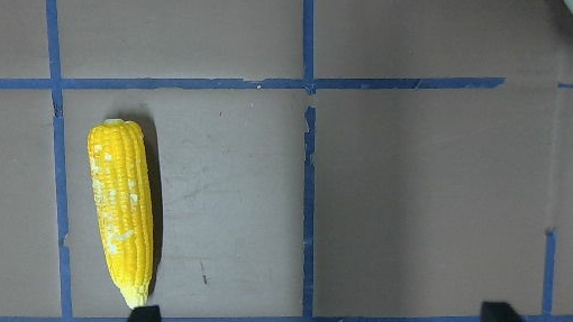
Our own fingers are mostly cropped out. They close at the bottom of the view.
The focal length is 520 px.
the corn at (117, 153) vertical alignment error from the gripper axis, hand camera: 0.3 cm up
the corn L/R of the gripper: Left
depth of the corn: 45.7 cm
